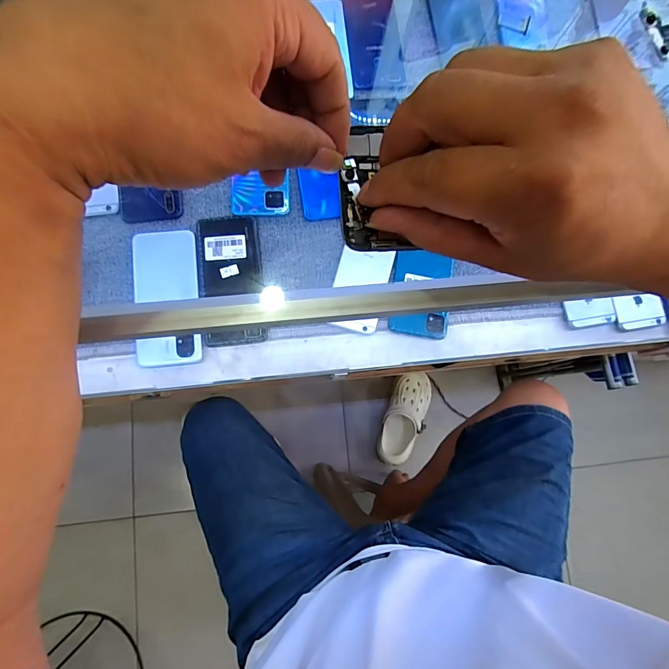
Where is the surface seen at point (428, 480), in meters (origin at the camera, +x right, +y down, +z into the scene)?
(0.191, 0.301, 0.767)

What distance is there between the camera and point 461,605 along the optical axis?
0.966ft

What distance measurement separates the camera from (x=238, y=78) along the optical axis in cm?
14.2

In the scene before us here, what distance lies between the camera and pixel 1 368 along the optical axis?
0.452ft

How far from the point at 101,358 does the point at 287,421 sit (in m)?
0.696

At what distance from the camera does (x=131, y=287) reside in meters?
0.474

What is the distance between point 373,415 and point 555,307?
67.4 cm

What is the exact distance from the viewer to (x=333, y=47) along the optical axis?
170 millimetres

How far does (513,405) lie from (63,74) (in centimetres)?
69.0

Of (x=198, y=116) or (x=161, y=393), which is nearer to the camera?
(x=198, y=116)

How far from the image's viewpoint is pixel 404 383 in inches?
41.99

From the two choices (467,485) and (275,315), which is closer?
(275,315)

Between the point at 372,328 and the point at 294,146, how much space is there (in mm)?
317

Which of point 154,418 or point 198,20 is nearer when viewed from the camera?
point 198,20

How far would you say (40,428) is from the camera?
0.504 feet

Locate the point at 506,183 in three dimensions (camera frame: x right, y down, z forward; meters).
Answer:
(0.063, -0.055, 0.144)

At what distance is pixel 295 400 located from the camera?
3.616 ft

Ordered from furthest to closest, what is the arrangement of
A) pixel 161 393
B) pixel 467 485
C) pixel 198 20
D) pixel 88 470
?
pixel 88 470, pixel 467 485, pixel 161 393, pixel 198 20

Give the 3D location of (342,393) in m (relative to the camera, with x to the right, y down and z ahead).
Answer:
(0.023, 0.177, 1.105)

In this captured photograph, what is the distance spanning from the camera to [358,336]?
1.570 feet

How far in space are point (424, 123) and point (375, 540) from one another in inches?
21.12

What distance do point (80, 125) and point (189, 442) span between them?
1.913 feet

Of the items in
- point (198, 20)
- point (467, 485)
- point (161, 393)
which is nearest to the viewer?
point (198, 20)
